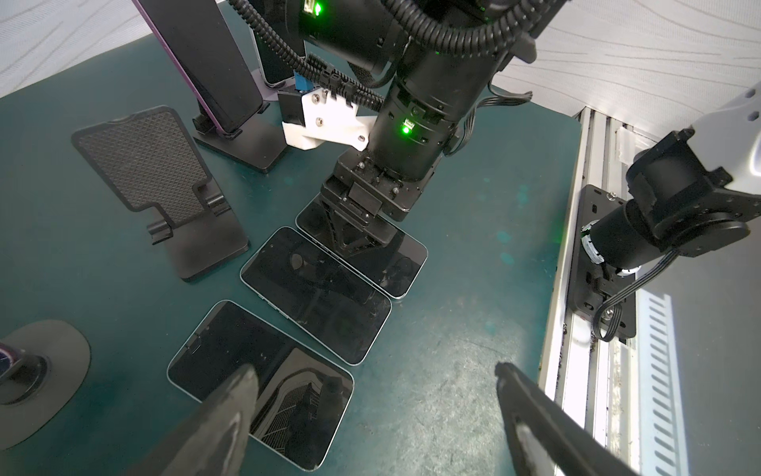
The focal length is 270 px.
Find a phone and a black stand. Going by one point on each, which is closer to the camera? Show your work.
Phone: at (305, 385), depth ≈ 22.9 cm
Black stand: at (255, 146), depth ≈ 35.1 cm
Depths: 22.9 < 35.1
Answer: phone
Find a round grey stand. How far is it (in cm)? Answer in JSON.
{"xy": [59, 344], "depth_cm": 22.5}
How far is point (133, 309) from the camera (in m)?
0.247
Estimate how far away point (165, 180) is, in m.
0.231
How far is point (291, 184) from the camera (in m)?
0.337
